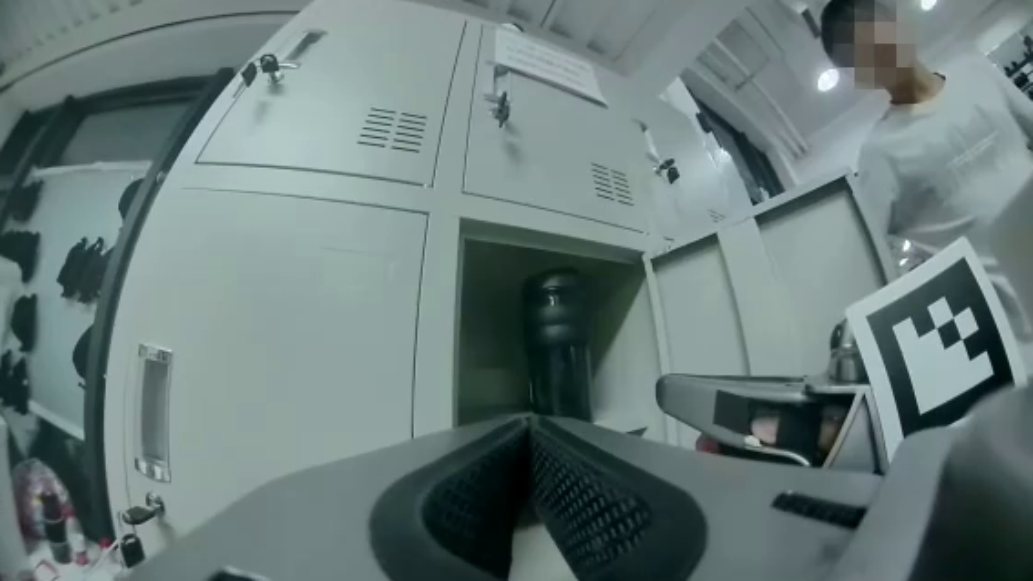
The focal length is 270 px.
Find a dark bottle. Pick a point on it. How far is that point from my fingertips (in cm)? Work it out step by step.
Where the fingertips would meet: pixel (546, 410), depth: about 11.0 cm
Dark bottle: pixel (560, 348), depth: about 31.8 cm
Forward = object depth - fingertip depth = 31.8 - 11.0 = 20.8 cm
Right of the fingertips: about 3.0 cm
Down from the fingertips: about 2.3 cm
Straight-line distance = sqrt(forward^2 + right^2 + down^2) = sqrt(20.8^2 + 3.0^2 + 2.3^2) = 21.1 cm
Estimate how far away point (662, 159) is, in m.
0.474
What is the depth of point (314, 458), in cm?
15.3
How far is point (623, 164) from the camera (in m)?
0.407
